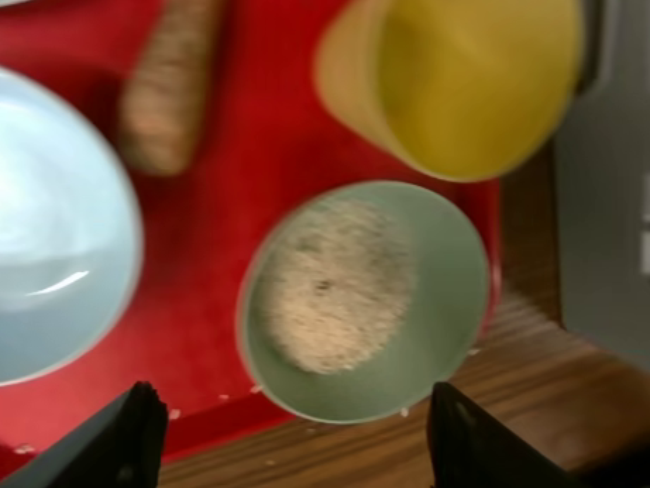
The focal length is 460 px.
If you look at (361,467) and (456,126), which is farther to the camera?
(361,467)

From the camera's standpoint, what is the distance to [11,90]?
155mm

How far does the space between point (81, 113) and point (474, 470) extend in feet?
0.629

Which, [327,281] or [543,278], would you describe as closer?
[327,281]

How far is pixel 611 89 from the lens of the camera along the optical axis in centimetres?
22.2

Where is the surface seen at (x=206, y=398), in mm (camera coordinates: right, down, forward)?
(-65, 84, 245)

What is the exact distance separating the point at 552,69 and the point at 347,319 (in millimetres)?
145

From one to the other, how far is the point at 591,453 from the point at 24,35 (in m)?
0.447

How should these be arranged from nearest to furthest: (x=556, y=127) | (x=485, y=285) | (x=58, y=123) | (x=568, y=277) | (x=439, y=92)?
(x=58, y=123) → (x=439, y=92) → (x=485, y=285) → (x=556, y=127) → (x=568, y=277)

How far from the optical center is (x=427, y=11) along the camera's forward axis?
195 mm

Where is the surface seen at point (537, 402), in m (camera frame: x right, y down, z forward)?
(0.148, 0.110, 0.326)

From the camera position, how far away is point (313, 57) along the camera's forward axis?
207 millimetres

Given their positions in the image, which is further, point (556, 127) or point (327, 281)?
point (556, 127)

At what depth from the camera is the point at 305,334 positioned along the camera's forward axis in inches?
9.45

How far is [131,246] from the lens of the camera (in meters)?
0.166

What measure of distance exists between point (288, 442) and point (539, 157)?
221 mm

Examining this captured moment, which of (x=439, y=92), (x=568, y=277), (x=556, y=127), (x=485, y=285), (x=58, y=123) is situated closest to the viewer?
(x=58, y=123)

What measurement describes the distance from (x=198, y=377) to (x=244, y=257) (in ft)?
0.232

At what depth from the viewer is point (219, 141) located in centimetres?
20.6

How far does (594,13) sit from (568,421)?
0.272 m

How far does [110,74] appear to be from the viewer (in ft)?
0.604

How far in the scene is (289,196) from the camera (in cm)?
22.4

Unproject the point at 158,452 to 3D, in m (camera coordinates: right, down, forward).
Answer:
(-0.035, 0.043, 0.092)
